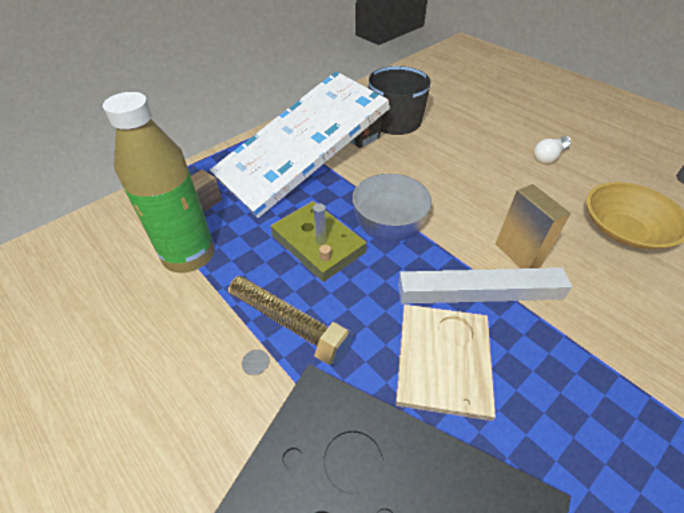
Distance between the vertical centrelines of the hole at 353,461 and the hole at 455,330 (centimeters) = 14.1
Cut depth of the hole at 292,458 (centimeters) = 0.4
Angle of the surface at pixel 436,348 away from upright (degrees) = 89
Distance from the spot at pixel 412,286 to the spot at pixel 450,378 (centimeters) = 8.7
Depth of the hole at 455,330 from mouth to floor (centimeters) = 0.5
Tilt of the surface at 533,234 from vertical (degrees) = 0
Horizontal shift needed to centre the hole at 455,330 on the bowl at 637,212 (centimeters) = 24.4
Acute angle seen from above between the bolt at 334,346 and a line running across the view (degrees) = 34
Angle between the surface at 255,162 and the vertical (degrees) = 73
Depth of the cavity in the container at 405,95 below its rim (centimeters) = 5.4
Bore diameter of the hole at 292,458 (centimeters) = 1.4
